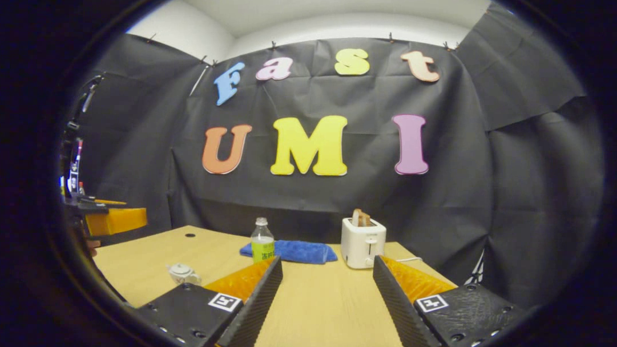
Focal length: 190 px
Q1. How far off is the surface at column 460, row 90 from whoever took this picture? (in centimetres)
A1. 59.9 centimetres

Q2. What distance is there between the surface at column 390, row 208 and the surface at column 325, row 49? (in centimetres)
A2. 114.4 centimetres

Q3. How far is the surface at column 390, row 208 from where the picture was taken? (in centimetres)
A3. 71.9 centimetres

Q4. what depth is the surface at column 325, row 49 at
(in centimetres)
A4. 93.6 centimetres

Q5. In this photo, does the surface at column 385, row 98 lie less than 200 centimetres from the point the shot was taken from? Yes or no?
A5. Yes

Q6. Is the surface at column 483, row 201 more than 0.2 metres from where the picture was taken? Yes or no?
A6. Yes

